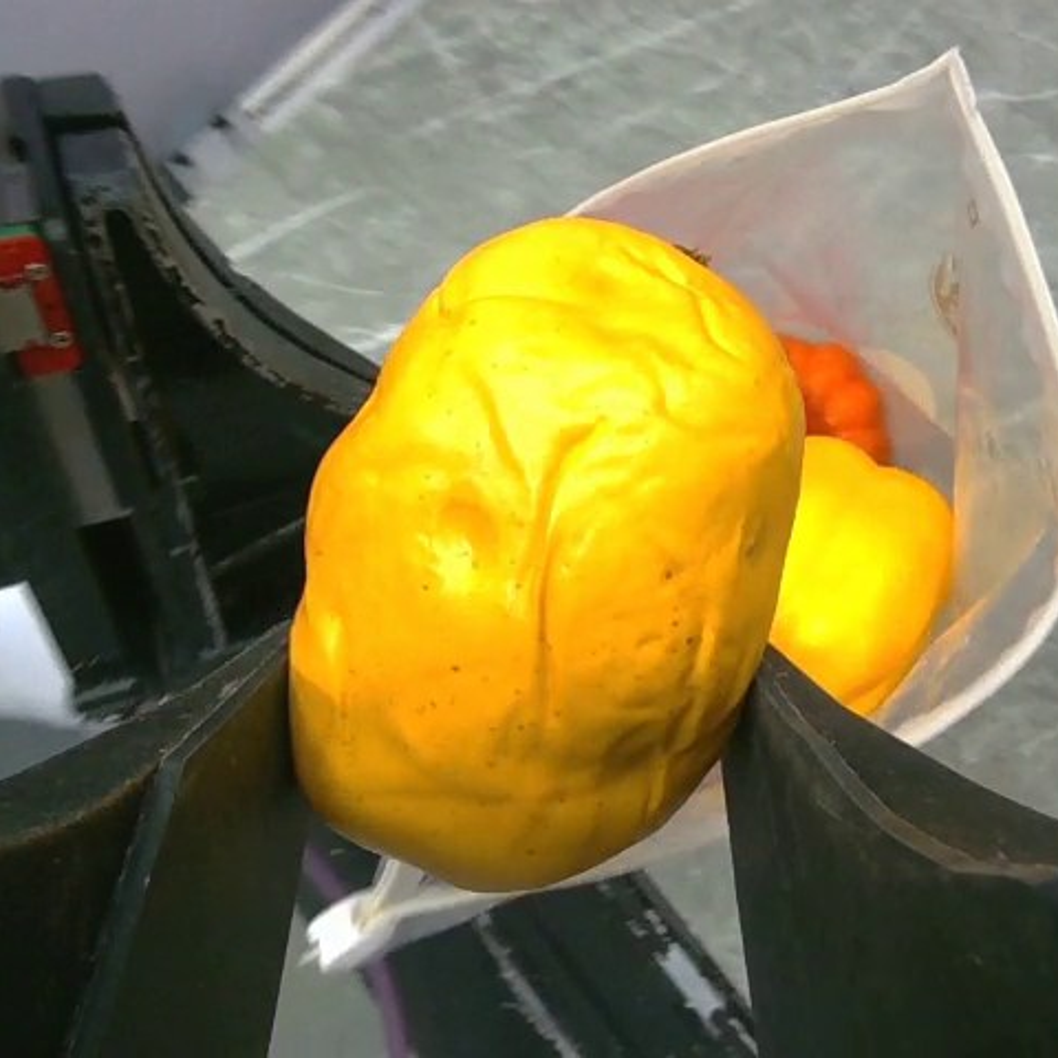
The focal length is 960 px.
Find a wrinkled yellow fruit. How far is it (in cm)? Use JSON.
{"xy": [547, 541], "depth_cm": 10.0}
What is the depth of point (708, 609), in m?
0.10
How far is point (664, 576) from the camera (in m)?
0.10
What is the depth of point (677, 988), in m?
0.39
